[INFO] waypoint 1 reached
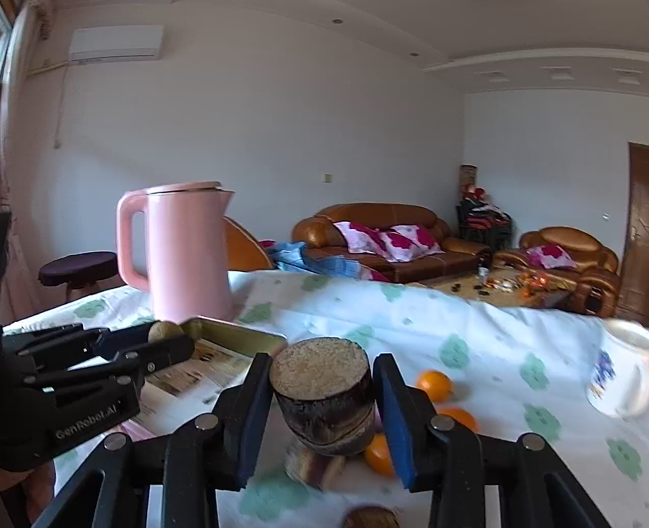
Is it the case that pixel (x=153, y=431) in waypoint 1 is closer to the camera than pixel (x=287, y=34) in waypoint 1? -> Yes.
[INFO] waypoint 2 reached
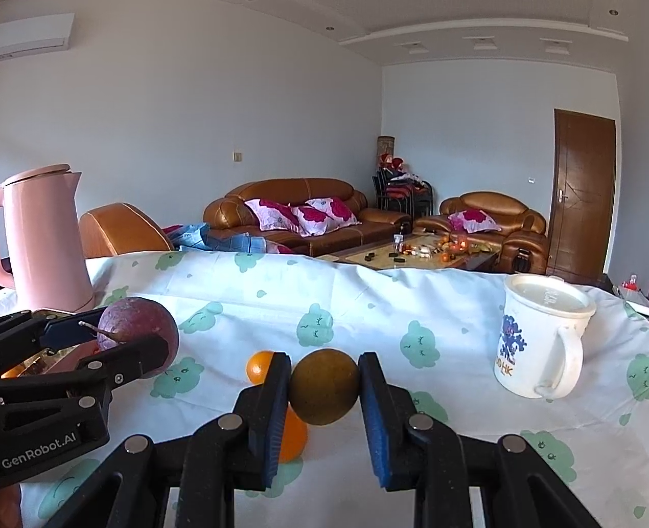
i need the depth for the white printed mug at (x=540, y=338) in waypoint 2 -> 211 millimetres from the camera.
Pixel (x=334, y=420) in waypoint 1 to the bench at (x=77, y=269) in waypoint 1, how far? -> About 2084 millimetres.
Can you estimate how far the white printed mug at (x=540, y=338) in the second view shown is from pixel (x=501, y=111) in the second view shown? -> The distance is about 4283 millimetres.
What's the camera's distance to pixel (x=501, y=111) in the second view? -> Depth: 3289 millimetres.
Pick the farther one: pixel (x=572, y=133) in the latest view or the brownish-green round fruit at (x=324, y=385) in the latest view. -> Pixel (x=572, y=133) in the latest view is further.
